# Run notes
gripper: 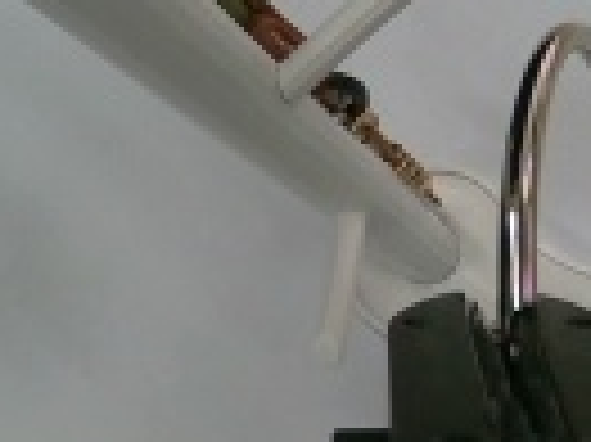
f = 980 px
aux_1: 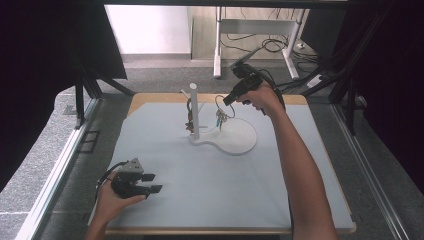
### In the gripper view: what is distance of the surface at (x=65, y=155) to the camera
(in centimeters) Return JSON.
{"answer_cm": 40.4}

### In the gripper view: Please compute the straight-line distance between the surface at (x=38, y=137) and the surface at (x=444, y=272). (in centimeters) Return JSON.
{"answer_cm": 19.0}

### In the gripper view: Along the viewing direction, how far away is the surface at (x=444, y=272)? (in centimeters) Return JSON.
{"answer_cm": 30.4}

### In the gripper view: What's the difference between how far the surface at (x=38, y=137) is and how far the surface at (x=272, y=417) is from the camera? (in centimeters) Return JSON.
{"answer_cm": 7.9}

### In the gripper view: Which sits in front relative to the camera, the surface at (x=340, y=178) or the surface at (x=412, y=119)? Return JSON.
{"answer": "surface at (x=340, y=178)"}

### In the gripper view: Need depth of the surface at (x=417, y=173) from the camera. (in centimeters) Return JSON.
{"answer_cm": 28.1}

